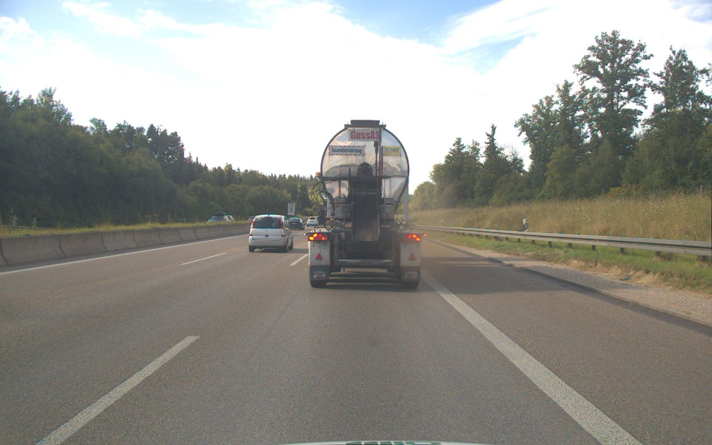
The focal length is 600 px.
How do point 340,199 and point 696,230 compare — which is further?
point 696,230

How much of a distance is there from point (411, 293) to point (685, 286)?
601 cm

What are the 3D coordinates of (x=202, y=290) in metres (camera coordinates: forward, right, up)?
(12.42, -3.30, -1.41)

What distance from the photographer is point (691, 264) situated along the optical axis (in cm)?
1395

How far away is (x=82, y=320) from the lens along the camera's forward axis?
8.79m

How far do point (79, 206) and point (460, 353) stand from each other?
71794 millimetres

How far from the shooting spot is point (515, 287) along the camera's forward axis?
44.1ft

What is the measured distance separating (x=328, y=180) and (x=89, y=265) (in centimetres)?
979

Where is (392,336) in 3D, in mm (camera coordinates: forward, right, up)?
(7759, 395, -1450)

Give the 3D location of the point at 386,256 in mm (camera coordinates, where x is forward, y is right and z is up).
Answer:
(12731, 516, -750)

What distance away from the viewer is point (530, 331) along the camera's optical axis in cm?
809

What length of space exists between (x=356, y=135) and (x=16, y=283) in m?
8.29

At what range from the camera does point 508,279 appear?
49.4ft

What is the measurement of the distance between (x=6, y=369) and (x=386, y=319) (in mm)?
4833

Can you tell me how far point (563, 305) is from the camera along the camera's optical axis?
35.1 ft

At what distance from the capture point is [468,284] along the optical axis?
13964mm

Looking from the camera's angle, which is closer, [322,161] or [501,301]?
[501,301]

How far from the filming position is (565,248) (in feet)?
70.6

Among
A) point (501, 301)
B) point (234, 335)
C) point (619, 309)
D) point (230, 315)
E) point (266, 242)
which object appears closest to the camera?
point (234, 335)

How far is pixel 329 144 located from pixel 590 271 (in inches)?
354

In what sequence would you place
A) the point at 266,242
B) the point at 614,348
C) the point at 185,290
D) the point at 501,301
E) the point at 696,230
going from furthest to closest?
the point at 266,242 → the point at 696,230 → the point at 185,290 → the point at 501,301 → the point at 614,348

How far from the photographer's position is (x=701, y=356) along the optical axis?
266 inches

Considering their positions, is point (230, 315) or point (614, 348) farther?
point (230, 315)
